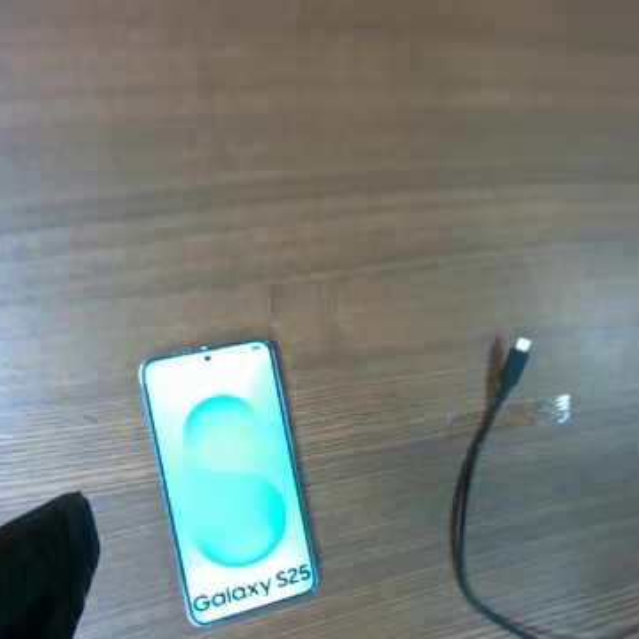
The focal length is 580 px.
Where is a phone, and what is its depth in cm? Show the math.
Position in the image: (210, 387)
Edge pixels: (163, 494), (295, 468)
Size in pixels = sqrt((295 - 163)^2 + (494 - 468)^2) = 135 px
Actual size ≈ 7.0 cm
Depth = focal length * actual size / size in pixels = 580 * 7.0 / 135 = 30.1 cm
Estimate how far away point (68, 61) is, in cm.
29.7
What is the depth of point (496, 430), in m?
0.367
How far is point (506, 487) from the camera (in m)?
0.369
